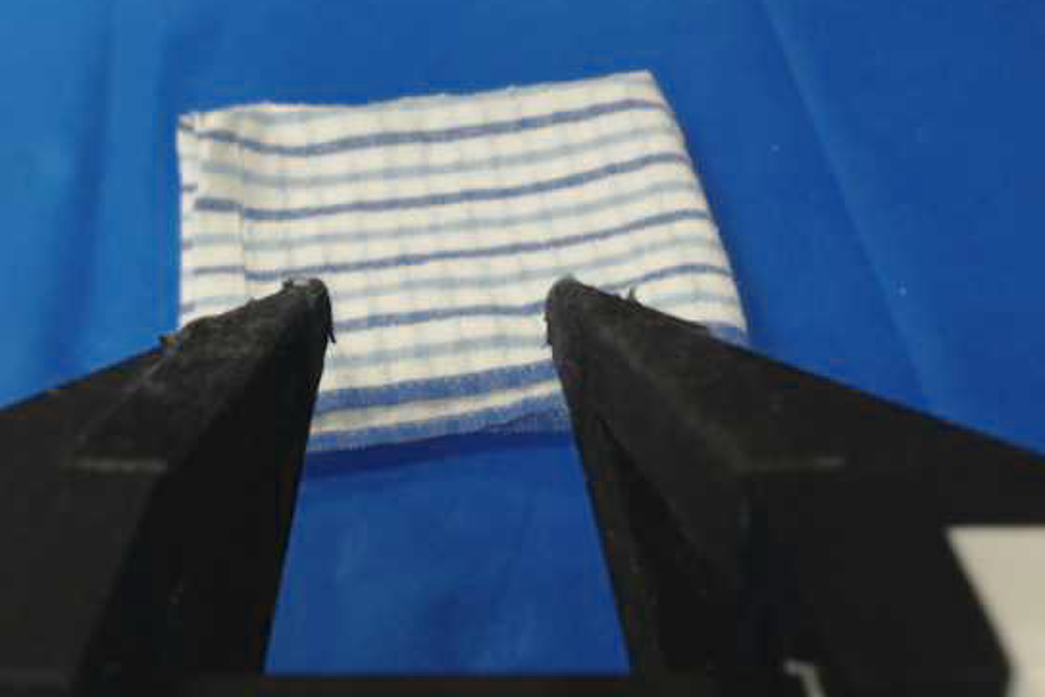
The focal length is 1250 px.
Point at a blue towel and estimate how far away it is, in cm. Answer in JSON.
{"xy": [449, 228], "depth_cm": 44.0}
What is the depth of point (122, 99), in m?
0.484
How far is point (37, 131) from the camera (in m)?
0.470
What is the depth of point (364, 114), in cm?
46.3
